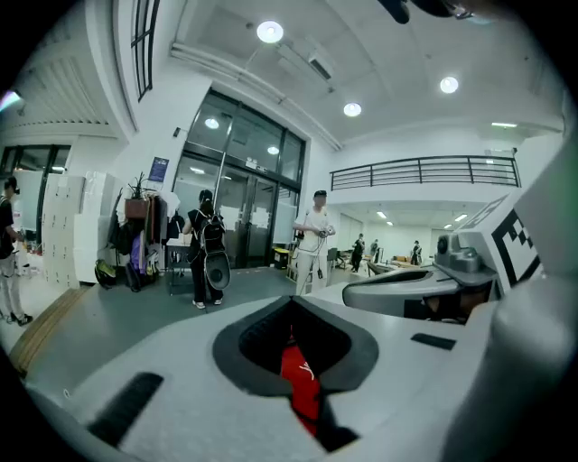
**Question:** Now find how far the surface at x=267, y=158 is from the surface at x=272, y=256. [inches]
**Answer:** 109.6 inches.

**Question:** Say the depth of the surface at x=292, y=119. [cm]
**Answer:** 349.2 centimeters.

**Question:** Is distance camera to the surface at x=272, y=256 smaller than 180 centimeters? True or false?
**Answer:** False.

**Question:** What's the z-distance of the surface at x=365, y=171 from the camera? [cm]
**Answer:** 398.9 centimeters.

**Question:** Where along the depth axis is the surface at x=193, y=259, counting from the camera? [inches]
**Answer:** 57.0 inches.

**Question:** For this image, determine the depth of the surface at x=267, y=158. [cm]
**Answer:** 353.4 centimeters.

